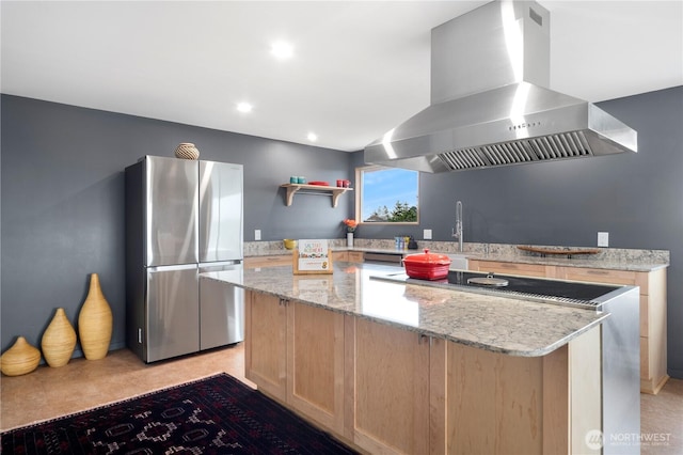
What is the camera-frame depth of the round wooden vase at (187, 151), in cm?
378.1
